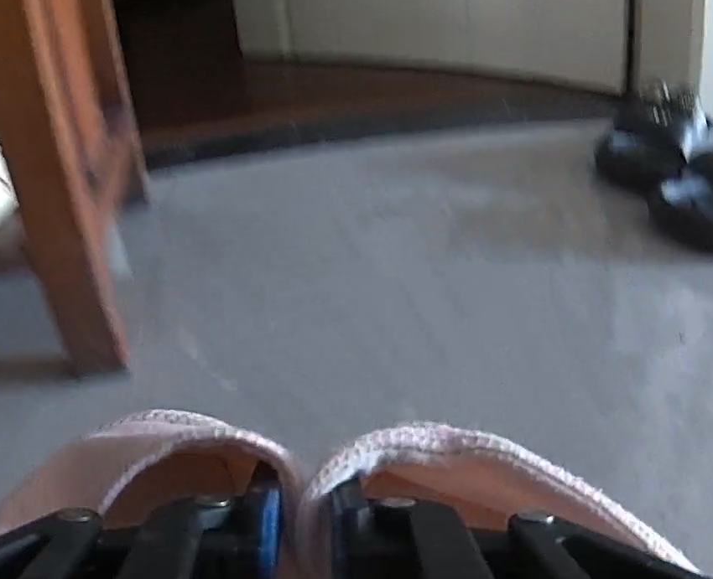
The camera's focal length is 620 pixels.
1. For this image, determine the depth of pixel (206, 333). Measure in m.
0.376
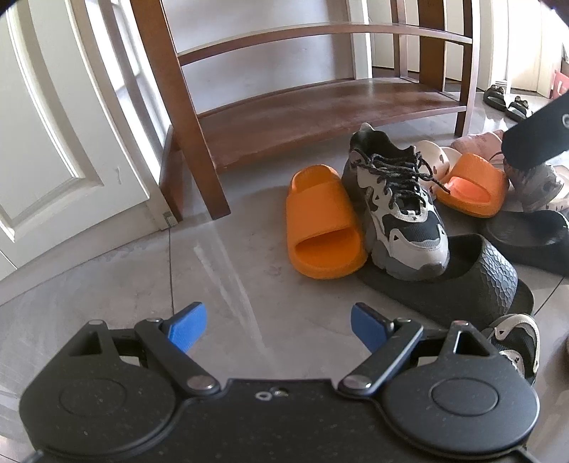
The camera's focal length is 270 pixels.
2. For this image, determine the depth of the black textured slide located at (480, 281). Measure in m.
0.231
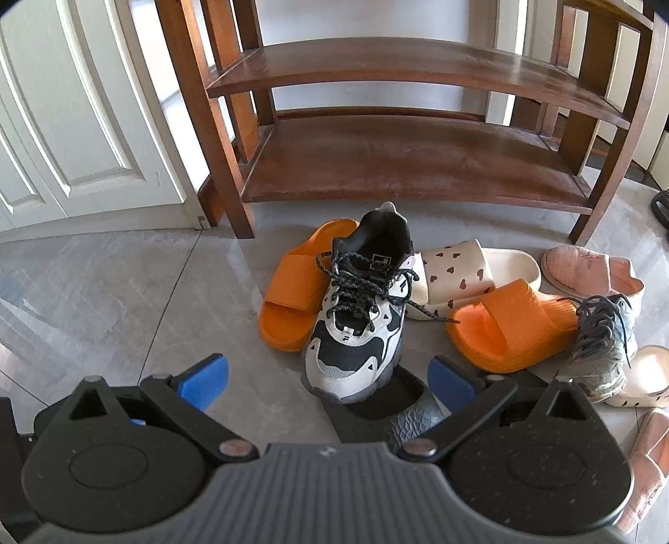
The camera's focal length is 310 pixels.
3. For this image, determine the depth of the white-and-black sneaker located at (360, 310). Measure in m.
0.317
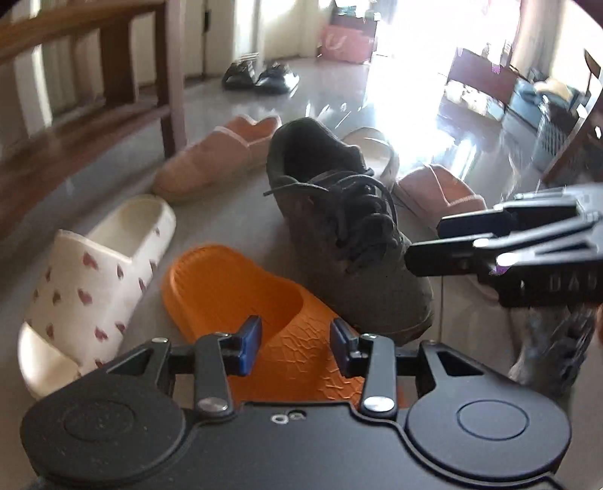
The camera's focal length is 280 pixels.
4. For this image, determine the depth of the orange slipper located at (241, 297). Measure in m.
0.217
